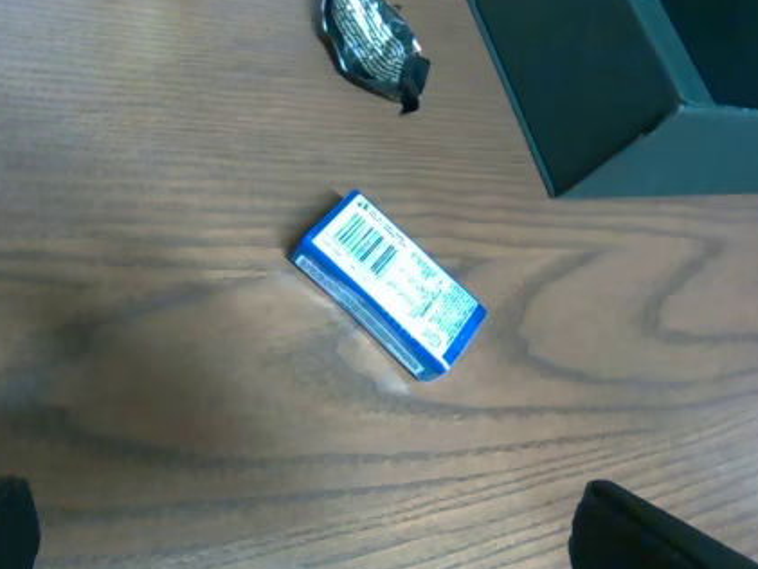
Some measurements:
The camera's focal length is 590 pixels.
* **hand lateral shift for the small blue box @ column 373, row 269 (centimetres):** right 3
* **the small blue box offset from fingertips along pointing direction (centimetres):** 14
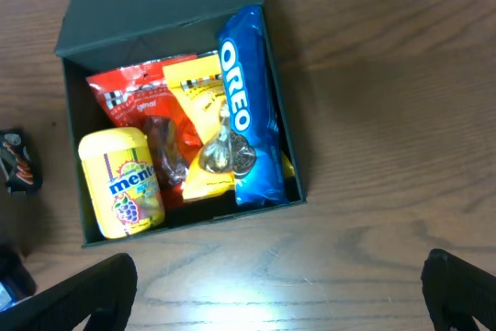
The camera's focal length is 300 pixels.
* **hand lateral shift for the container @ column 115, row 154 (centimetres):** left 13
* **the container @ column 115, row 154 offset from fingertips along pointing direction (centimetres):** 15
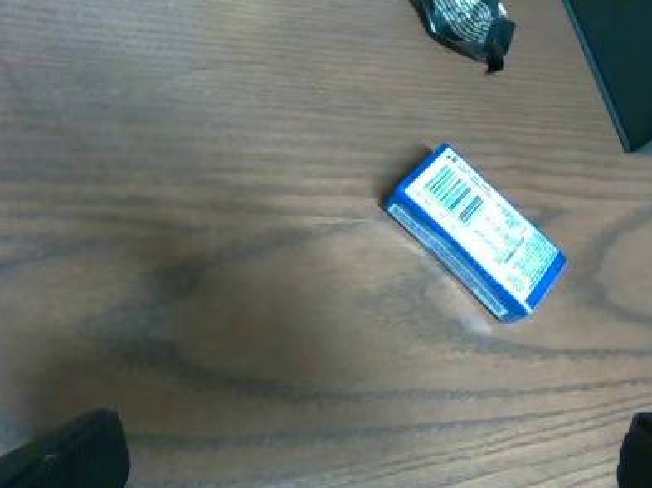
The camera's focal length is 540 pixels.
* **hand lateral shift for the small blue box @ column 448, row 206 (centimetres):** right 3
* **the small blue box offset from fingertips along pointing direction (centimetres):** 14
